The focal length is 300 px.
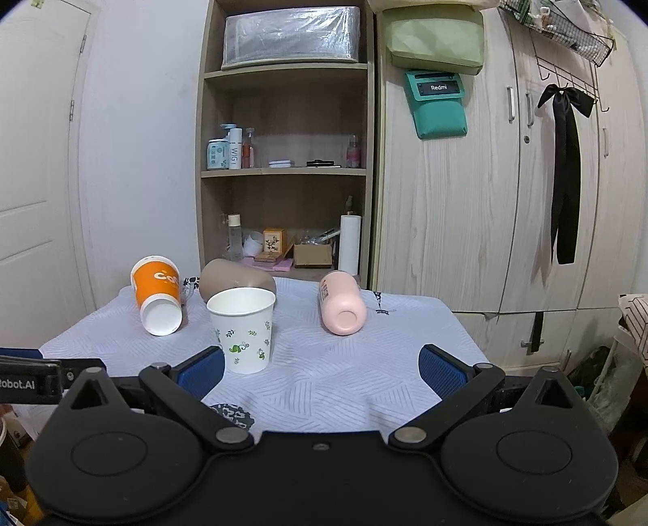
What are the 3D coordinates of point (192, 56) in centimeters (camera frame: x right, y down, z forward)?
(-54.9, -95.2, 93.3)

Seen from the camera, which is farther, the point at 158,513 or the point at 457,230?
the point at 457,230

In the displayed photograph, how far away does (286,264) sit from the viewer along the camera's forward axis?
0.938 metres

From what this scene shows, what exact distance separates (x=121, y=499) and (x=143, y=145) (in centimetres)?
141.8

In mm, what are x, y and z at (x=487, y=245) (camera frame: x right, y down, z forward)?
(439, -88, 708)

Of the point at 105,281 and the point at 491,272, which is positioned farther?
the point at 105,281

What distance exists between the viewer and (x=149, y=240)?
1203mm

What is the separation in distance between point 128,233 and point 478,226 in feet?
4.604

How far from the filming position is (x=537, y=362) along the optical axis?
815mm

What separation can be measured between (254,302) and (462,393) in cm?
27.6

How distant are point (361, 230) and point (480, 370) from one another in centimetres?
76.6

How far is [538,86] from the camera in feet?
1.788

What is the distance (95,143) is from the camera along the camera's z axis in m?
1.045

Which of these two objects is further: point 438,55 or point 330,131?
point 330,131

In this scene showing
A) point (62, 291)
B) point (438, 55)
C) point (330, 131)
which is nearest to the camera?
point (438, 55)

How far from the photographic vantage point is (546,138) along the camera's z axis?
595 mm

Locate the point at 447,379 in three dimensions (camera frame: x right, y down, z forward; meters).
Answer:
(0.049, 0.039, 0.106)

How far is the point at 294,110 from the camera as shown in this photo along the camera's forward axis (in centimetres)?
93.2

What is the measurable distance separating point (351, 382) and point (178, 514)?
276 millimetres

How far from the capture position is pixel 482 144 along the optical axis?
2.055ft

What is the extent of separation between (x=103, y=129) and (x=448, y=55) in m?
1.446

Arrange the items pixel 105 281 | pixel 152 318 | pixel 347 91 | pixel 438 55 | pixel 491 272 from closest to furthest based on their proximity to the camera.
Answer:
pixel 152 318
pixel 438 55
pixel 491 272
pixel 347 91
pixel 105 281

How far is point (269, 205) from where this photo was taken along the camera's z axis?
1.045 meters
